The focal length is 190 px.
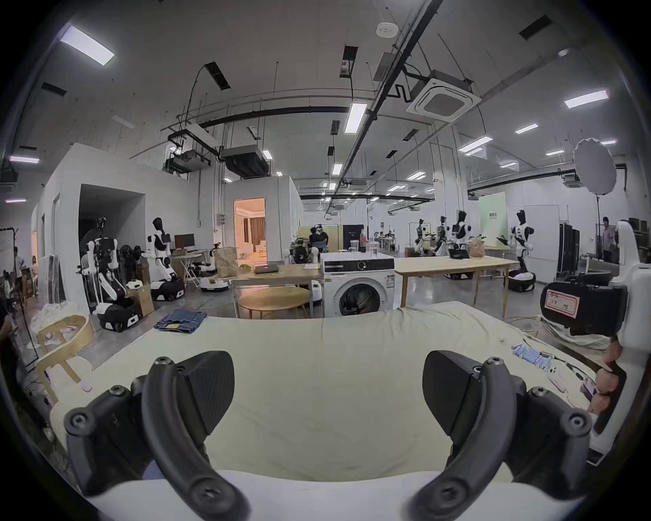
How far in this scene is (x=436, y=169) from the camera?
5.69m

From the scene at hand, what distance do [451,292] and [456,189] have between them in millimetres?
4427

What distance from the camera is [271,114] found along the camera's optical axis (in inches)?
125.15

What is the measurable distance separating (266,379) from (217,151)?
6.14m

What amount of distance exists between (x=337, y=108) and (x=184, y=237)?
493.4 centimetres

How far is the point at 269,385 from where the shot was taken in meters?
0.52

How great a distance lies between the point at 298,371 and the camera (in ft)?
2.00

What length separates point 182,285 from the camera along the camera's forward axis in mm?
3033

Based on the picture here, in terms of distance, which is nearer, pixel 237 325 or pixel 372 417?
pixel 372 417

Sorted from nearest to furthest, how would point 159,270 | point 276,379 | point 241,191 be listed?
point 276,379 → point 159,270 → point 241,191

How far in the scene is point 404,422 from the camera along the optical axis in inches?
13.96

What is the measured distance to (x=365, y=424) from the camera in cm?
37.1

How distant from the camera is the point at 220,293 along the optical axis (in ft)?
11.09

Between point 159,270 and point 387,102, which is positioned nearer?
point 159,270

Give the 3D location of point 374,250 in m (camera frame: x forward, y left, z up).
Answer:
(1.637, -0.417, 0.093)

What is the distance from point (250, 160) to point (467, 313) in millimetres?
5671

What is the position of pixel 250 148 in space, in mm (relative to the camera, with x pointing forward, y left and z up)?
(4347, 2008, 3011)

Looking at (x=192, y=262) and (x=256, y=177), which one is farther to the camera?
(x=256, y=177)

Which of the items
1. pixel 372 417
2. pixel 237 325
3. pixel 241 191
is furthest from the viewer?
pixel 241 191

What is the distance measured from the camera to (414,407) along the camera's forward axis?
40.2 cm

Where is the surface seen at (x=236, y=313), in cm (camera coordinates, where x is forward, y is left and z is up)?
(177.6, 90.4, -53.0)

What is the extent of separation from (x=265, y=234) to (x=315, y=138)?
443.2cm

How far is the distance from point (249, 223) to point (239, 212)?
55.8 cm
